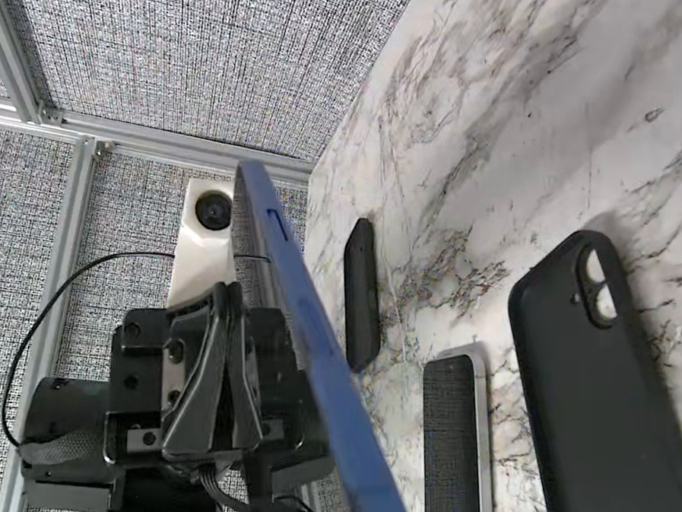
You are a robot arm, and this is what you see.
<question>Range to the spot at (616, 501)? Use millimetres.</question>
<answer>221</answer>
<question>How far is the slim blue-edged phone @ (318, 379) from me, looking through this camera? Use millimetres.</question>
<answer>85</answer>
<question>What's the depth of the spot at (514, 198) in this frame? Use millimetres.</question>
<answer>322</answer>
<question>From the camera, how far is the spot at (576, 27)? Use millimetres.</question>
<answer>289</answer>
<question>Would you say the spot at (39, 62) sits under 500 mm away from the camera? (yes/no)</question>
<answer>No.</answer>
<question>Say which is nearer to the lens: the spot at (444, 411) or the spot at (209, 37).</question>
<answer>spot at (444, 411)</answer>
